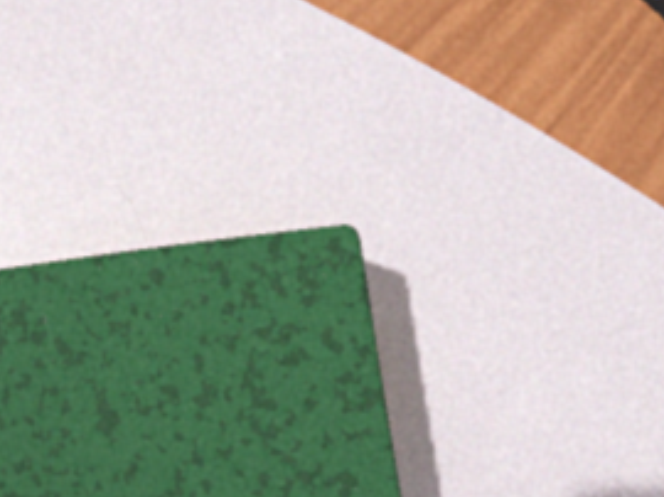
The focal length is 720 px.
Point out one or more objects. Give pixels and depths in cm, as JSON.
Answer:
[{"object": "sponge", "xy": [148, 412], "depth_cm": 13.9}]

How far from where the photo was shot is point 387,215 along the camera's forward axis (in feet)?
0.594

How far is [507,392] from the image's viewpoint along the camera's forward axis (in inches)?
6.89

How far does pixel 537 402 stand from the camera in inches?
6.91

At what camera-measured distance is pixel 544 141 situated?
0.626 ft

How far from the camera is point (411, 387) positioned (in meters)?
0.173
